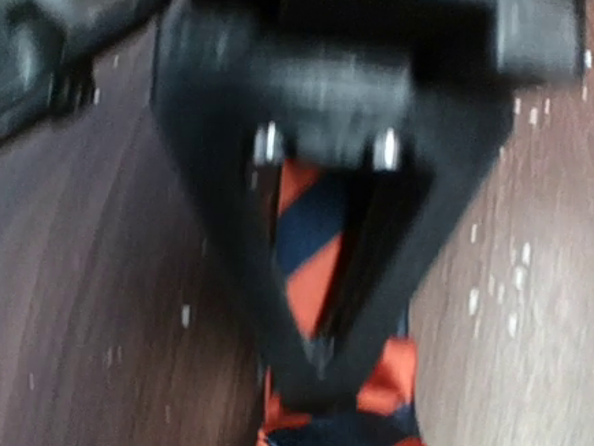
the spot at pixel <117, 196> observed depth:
16 cm
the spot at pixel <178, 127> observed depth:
8 cm
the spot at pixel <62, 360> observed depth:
13 cm
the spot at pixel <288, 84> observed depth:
7 cm
